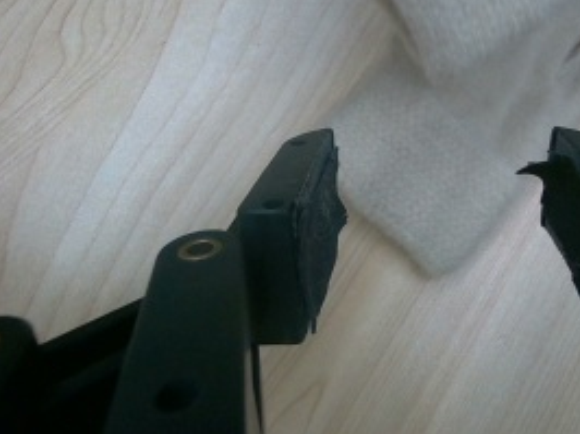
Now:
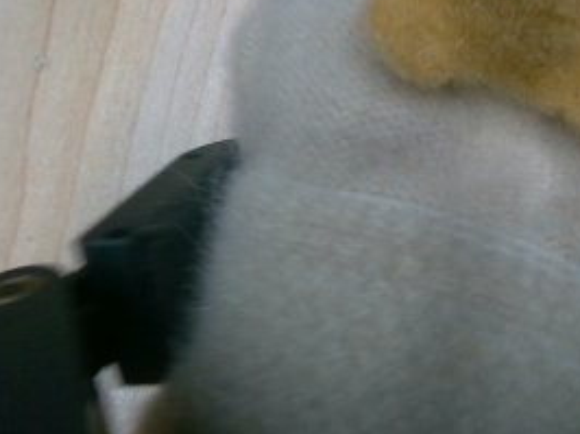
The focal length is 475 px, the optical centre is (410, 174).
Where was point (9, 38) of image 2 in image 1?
out of view
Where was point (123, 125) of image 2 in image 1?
[318, 10]
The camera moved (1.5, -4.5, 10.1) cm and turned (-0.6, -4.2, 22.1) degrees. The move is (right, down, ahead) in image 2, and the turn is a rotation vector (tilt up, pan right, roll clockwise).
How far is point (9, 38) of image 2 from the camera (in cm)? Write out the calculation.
Match in image 1: out of view, so can't triangulate
Estimated depth: about 11.0 cm
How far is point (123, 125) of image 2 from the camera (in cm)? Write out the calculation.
Match in image 1: (318, 10)
Lens distortion: small
With the camera's turn undone = (318, 10) rotated by (0.6, 4.2, -22.1) degrees = (298, 47)
Disparity in x = 298 - 123 = 175 px
Pixels from centre = 298 - 410 = -112 px
Depth = (focal length * move right - pixels from centre * move ahead) / disparity = (475 * 1.5 - (-112) * 10.1) / 175 = (712.5 - (-1131.2)) / 175 = 1843.7 / 175 = 10.5 cm
